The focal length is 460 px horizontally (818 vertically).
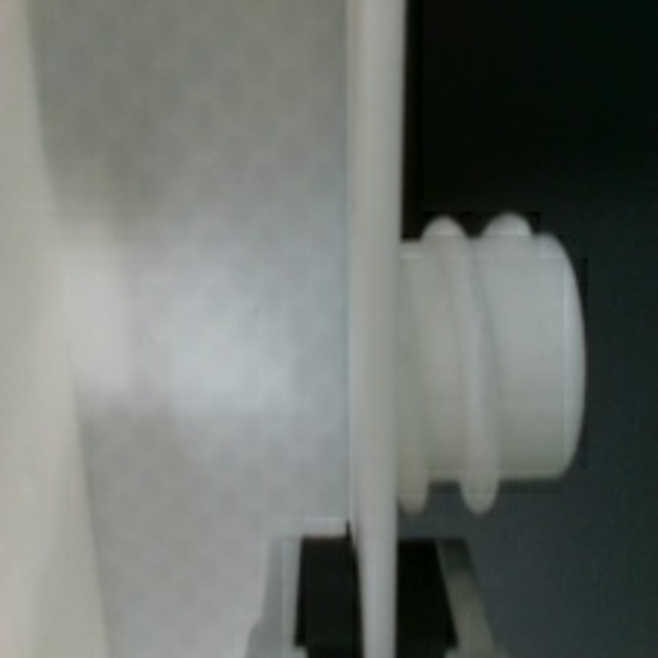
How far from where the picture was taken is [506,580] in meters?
0.145

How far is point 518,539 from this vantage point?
0.142 meters

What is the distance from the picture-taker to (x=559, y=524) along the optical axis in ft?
0.465

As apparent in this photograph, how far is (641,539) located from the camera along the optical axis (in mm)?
143

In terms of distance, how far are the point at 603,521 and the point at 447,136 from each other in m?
0.083

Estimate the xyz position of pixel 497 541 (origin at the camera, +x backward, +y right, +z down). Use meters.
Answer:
(-0.142, 0.050, 0.038)

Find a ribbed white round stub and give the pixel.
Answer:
(500,353)

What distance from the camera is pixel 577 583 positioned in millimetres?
146

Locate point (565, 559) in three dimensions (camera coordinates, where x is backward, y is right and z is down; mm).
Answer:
(-144, 72, 41)

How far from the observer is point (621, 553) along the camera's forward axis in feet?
0.472

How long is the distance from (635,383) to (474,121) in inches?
2.56

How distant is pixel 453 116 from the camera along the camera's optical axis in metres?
0.121

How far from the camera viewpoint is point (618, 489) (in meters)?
0.140

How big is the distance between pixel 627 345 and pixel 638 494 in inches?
1.12
